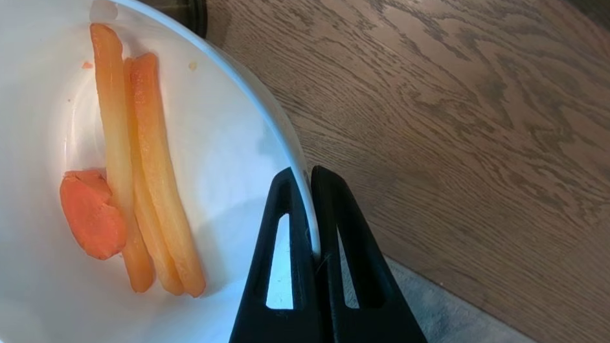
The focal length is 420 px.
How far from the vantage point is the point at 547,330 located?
74.7 cm

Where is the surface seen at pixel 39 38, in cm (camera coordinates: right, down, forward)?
(-7.3, -3.7, 11.1)

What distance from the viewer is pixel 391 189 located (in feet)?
2.16

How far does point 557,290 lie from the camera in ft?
2.35

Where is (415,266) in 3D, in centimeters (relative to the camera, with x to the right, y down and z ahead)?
(18.5, 16.1, 70.6)

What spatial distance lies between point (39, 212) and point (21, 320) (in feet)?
0.12

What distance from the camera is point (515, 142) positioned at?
62.6 centimetres

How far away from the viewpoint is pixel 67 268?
0.463 ft

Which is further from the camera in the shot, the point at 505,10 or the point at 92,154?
the point at 505,10

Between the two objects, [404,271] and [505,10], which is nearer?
[505,10]

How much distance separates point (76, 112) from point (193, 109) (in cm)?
4.5

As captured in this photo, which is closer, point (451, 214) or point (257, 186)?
point (257, 186)

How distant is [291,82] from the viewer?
60.6cm

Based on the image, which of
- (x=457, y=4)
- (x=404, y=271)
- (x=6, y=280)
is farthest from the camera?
(x=404, y=271)

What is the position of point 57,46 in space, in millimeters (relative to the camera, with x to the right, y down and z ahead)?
(-72, -37, 117)

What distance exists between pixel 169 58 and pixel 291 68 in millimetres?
487

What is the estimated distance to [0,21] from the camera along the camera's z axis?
0.321 feet

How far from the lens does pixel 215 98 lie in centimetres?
12.8

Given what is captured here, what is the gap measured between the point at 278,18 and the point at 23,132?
0.49 meters

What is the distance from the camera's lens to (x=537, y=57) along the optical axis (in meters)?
0.58

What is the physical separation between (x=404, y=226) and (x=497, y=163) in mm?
166

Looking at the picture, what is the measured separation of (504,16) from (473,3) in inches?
1.76

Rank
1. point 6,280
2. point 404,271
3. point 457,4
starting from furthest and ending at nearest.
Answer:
1. point 404,271
2. point 457,4
3. point 6,280
